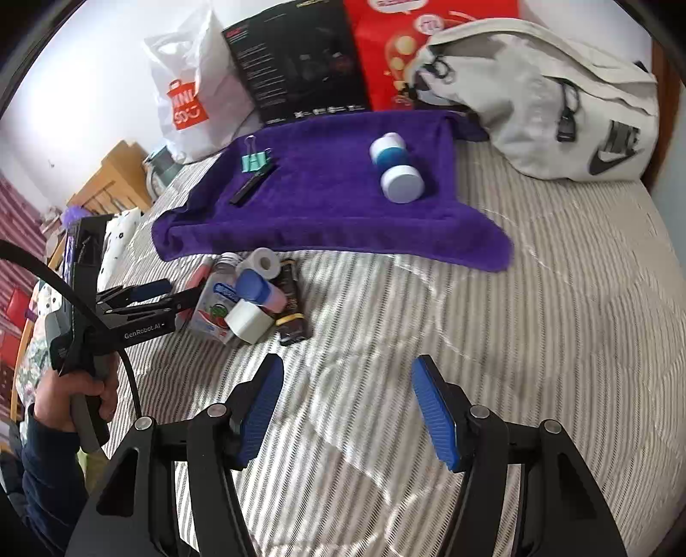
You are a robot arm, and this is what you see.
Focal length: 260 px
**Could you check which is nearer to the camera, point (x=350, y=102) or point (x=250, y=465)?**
Point (x=250, y=465)

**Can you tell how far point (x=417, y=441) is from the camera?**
Approximately 14.5cm

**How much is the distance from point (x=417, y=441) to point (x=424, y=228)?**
Approximately 14.5cm

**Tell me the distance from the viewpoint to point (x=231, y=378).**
Approximately 19.5cm

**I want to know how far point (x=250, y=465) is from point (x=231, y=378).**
Approximately 7.4cm

